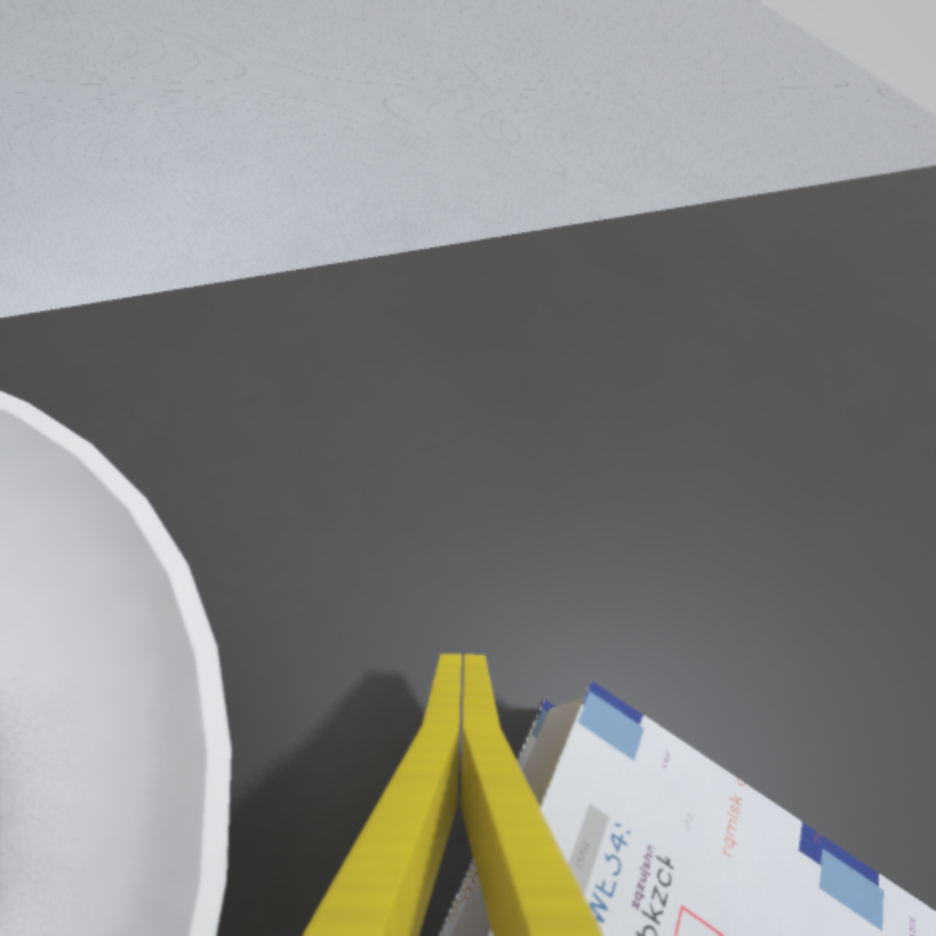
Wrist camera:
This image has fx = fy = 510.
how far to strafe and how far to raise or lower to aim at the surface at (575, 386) 4.3 cm to the right, then 5.5 cm up
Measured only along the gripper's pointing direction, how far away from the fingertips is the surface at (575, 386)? around 10.7 cm
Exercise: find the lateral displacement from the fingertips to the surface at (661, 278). 9.8 cm to the right
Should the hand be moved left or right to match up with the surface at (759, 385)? right
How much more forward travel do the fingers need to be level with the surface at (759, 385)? around 13.6 cm
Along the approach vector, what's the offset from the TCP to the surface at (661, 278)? around 17.7 cm
